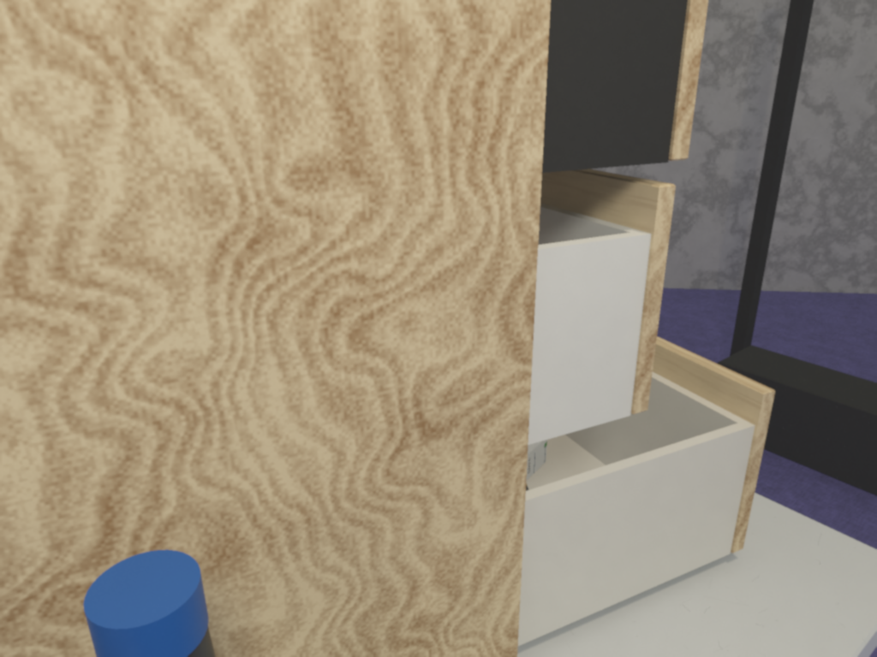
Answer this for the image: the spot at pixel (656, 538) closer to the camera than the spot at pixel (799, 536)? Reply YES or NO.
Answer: YES
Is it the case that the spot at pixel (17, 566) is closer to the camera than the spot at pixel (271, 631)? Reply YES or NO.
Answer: YES
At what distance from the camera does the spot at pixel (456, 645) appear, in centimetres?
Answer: Roughly 37.9 centimeters
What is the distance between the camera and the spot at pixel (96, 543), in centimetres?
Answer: Roughly 26.2 centimeters
